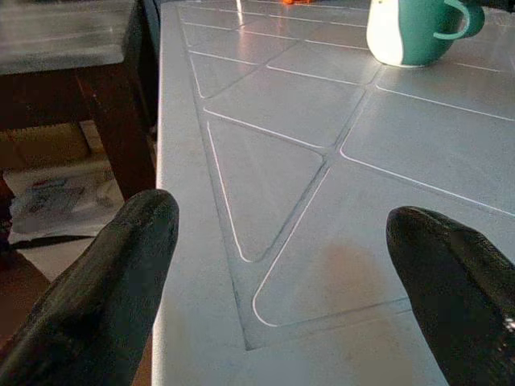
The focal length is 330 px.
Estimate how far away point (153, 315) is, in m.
0.082
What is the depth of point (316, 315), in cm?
10.8
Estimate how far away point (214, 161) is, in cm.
17.9
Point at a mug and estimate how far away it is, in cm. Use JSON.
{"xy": [410, 32], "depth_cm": 27.3}
